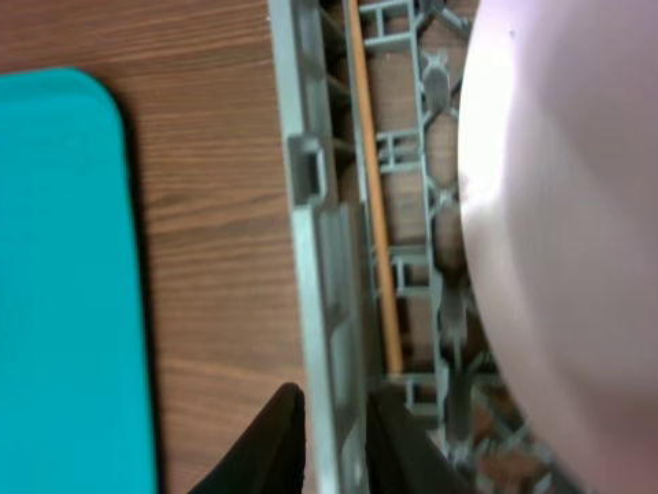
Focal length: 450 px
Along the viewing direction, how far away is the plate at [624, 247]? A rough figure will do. 217 mm
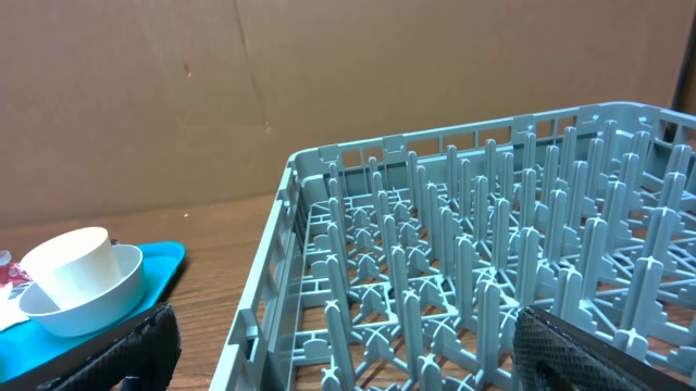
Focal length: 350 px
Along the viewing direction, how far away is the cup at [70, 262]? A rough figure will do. 345 mm
